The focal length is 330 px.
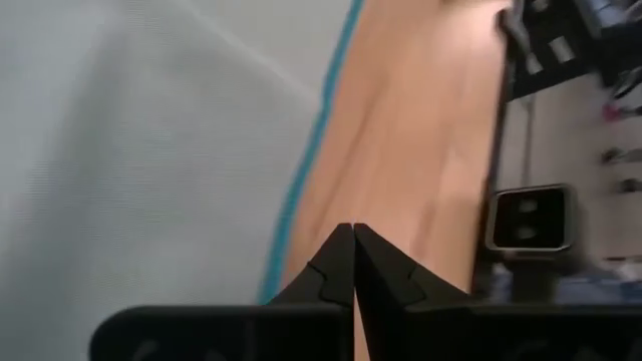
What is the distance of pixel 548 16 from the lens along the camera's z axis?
1.562 ft

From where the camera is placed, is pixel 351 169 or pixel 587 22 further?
pixel 587 22

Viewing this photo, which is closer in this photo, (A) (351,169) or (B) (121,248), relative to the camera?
(B) (121,248)

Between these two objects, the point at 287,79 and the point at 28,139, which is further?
the point at 287,79

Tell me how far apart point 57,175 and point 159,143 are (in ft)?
0.10

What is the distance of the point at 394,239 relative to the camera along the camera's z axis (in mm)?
166

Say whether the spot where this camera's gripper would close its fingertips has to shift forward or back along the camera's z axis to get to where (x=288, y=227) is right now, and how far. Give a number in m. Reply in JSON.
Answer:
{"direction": "forward", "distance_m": 0.021}

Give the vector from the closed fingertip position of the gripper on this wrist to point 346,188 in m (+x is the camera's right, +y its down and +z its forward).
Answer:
(0.001, -0.017, 0.044)

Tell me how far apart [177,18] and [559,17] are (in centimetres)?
56.5

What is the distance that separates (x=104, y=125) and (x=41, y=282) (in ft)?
0.15

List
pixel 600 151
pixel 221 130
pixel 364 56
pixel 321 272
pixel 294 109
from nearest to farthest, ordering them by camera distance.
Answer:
pixel 321 272, pixel 221 130, pixel 294 109, pixel 364 56, pixel 600 151

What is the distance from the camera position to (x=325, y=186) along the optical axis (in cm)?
14.6

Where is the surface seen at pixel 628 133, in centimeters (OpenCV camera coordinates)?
(332.5, -54.3, 350.3)

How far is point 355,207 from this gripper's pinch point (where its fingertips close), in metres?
0.05

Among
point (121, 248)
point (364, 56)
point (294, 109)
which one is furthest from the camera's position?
point (364, 56)

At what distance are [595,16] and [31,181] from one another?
676 mm

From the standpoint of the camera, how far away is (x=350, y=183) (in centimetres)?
15.6

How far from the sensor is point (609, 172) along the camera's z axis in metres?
3.29

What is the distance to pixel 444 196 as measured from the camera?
20.0 cm

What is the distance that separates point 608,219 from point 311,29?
3.90m

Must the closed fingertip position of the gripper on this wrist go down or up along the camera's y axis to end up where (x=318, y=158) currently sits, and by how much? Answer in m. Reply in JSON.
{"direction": "up", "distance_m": 0.030}

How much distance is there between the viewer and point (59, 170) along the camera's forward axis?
91 mm

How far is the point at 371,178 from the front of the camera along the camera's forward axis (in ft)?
0.54

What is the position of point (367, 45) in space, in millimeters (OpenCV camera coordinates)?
(25, -79, 185)

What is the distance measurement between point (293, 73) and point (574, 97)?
406.0 cm

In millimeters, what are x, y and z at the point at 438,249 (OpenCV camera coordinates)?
(66, 38, 186)

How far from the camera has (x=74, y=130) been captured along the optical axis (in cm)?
9.5
